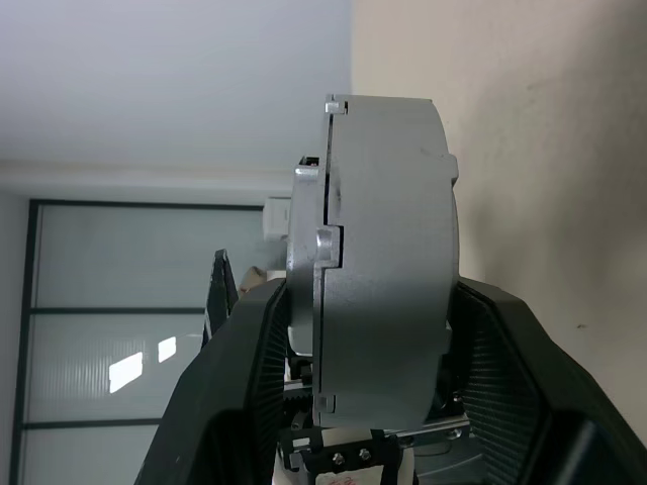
A string stretched from the spot at (614, 51) to the lid at (376, 201) would measure 0.135 metres.
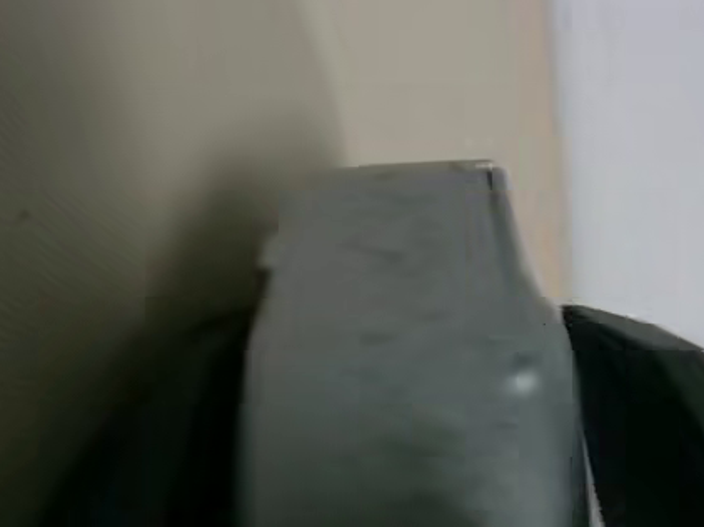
A string stretched from the housing at (407, 422) to the spot at (357, 232) would measure 0.030 metres.
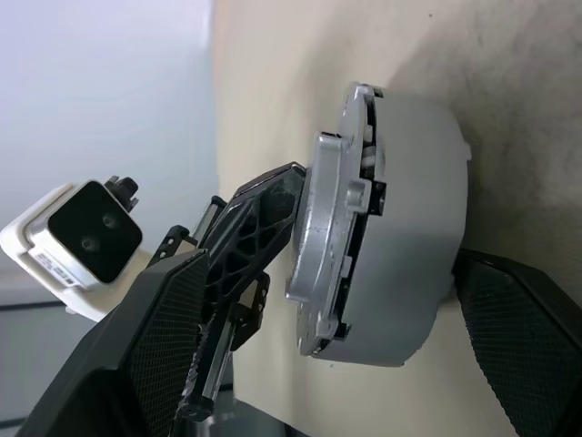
A string stretched from the housing at (408, 228) to the spot at (350, 127) would measure 0.031 metres.
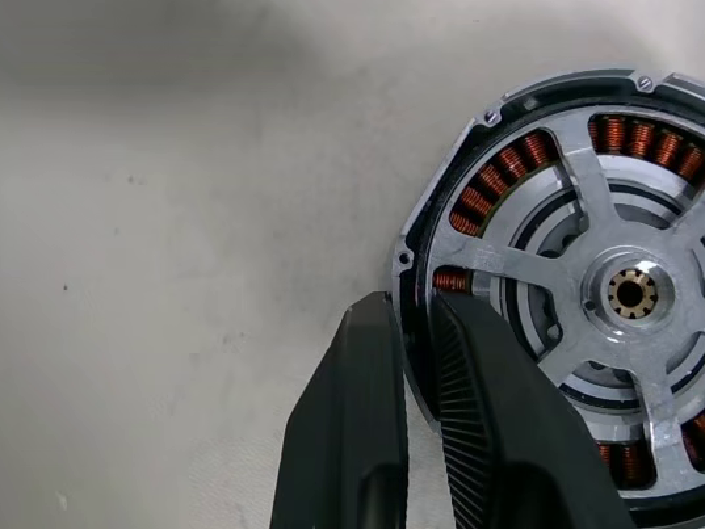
A string stretched from the motor housing at (503, 173) to the spot at (609, 404) would measure 0.048 metres.
